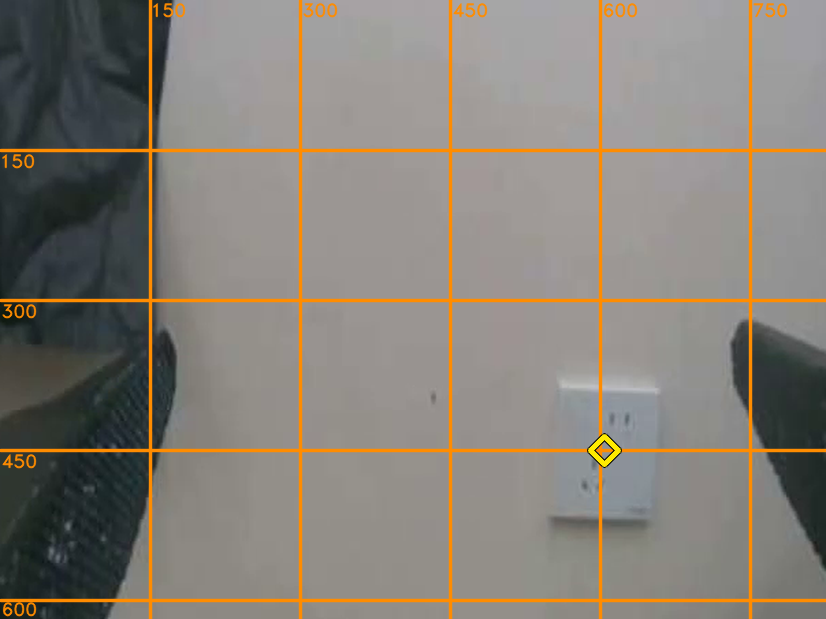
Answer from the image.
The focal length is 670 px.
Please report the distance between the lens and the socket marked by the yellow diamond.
23.1 inches.

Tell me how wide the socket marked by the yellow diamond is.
3.8 inches.

